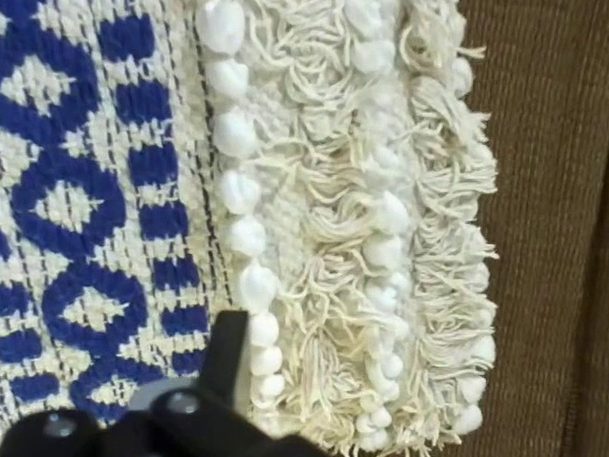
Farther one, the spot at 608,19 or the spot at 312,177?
the spot at 608,19
